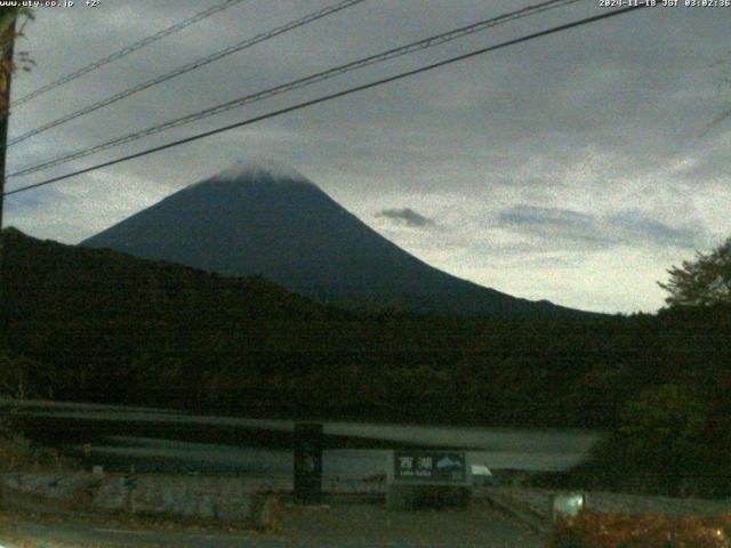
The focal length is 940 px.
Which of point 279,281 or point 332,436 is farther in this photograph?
point 279,281

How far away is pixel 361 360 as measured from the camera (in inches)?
1565

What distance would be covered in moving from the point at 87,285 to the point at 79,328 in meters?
2.44

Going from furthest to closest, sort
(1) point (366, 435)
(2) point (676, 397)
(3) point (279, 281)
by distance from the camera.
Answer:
(3) point (279, 281)
(1) point (366, 435)
(2) point (676, 397)

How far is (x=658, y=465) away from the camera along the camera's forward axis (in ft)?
101

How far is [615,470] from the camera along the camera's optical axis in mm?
31922

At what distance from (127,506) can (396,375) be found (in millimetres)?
21139

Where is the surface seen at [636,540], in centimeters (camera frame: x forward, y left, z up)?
(819, -235, -231)

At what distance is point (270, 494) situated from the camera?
24.7m

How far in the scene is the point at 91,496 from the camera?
73.8 feet

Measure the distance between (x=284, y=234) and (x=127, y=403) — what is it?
35.7 m

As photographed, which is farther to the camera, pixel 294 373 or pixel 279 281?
pixel 279 281

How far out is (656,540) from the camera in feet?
26.6

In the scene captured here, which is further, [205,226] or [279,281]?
[205,226]

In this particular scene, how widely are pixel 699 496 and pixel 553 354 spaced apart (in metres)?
9.48

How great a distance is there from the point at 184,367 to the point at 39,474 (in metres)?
15.8

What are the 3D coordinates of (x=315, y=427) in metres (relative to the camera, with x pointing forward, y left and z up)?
(24.95, 1.31, -4.06)

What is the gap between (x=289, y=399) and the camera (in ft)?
133

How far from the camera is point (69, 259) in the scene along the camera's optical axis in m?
43.2

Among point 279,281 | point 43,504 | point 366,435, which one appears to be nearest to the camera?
point 43,504

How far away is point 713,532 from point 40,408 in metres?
33.1

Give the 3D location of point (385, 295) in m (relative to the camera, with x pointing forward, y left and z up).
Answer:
(53.34, -1.13, -1.19)

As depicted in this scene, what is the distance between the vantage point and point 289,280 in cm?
6153
